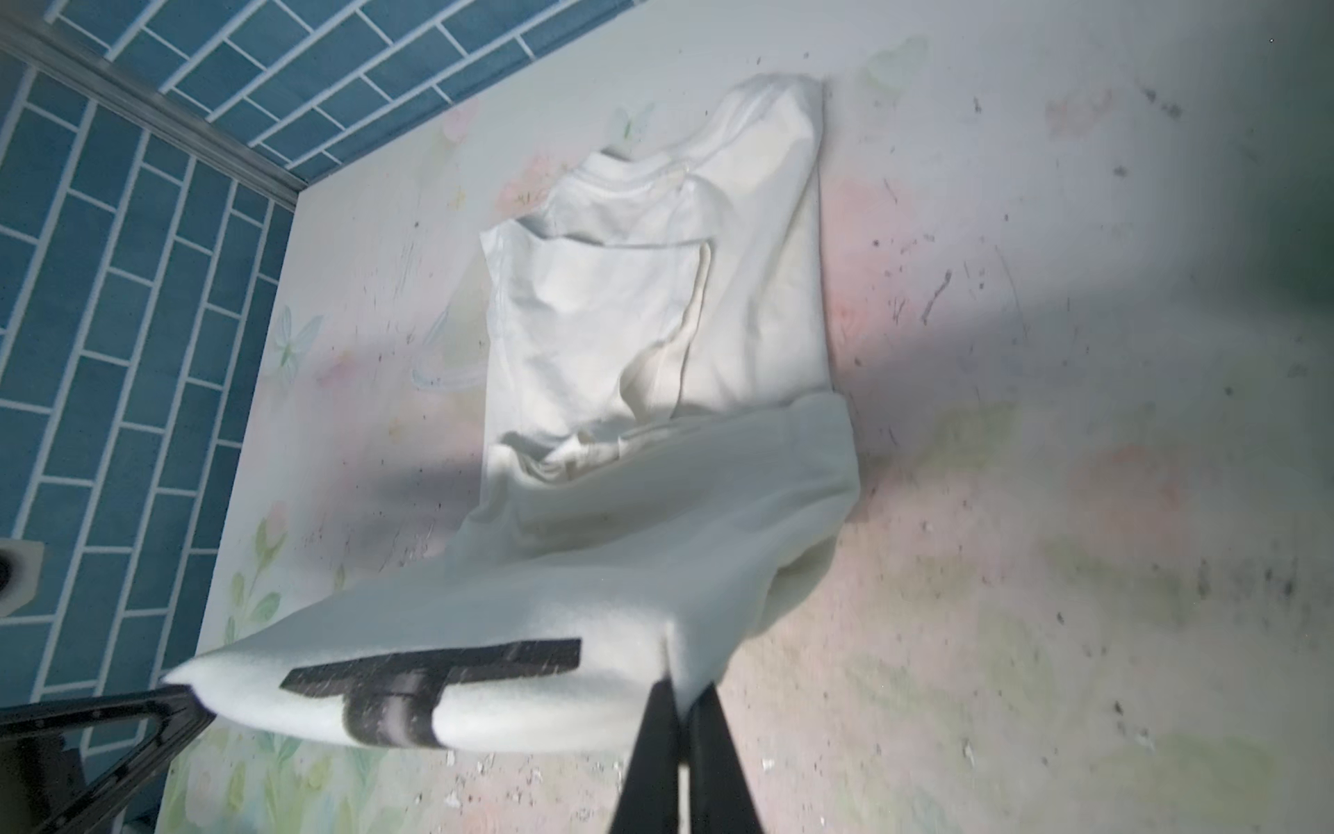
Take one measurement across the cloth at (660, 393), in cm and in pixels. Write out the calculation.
Actual size ≈ 32.3 cm
Opposite edges: (409, 746), (816, 175)
Size in pixels = √((816 − 409)² + (746 − 175)²) = 701 px
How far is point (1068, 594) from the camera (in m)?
0.200
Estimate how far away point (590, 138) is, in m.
0.394
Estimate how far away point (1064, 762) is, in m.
0.190
